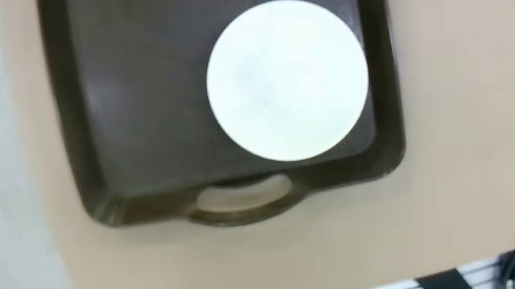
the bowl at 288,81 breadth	11 centimeters.
